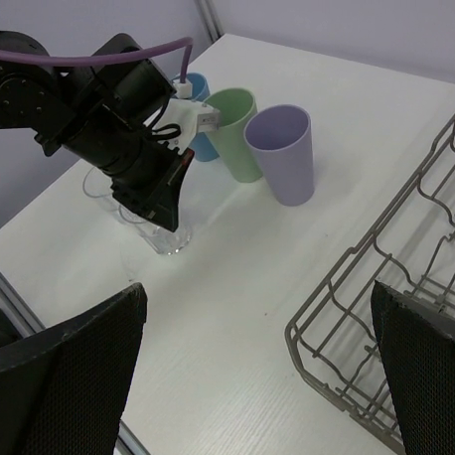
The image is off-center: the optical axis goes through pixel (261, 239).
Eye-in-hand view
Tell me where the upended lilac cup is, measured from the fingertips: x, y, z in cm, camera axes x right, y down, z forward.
[2.5, -16.8, 39.5]
